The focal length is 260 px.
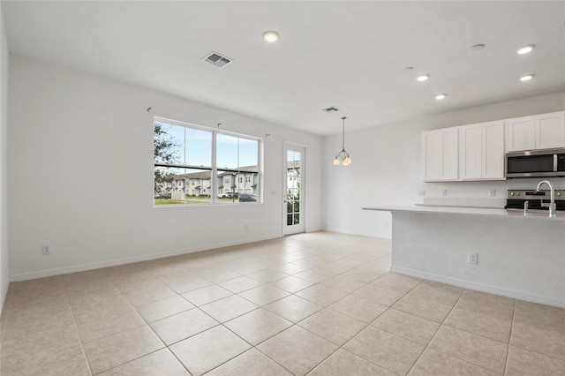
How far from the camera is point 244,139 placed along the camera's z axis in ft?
19.1

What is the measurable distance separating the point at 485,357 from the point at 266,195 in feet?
15.6

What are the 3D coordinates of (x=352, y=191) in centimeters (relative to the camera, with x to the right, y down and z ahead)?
(188, 8, 700)

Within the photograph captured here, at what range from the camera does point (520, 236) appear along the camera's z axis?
289cm

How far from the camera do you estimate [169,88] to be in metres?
4.24

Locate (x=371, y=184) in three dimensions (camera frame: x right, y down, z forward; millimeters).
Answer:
(2251, -101, 6621)

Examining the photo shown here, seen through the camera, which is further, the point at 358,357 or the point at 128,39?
the point at 128,39

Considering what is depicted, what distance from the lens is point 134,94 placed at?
163 inches

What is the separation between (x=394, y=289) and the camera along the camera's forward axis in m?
3.08

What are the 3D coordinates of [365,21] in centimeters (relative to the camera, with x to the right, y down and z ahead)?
(81, -161, 253)

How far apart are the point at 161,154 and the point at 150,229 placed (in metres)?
1.29

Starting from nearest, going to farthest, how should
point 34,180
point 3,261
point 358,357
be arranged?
point 358,357, point 3,261, point 34,180

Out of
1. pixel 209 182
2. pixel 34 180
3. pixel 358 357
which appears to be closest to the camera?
pixel 358 357

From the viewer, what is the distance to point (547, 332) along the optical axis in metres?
2.19

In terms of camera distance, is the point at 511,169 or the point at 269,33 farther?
the point at 511,169

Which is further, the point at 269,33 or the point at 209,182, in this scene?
the point at 209,182

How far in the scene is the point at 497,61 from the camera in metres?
3.25

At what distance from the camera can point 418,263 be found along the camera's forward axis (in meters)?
3.58

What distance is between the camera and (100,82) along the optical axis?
381 cm

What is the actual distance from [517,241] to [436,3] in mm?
2623

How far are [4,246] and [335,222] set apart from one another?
21.0 ft

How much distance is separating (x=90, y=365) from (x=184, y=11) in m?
2.92

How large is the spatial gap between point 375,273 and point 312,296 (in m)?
1.27
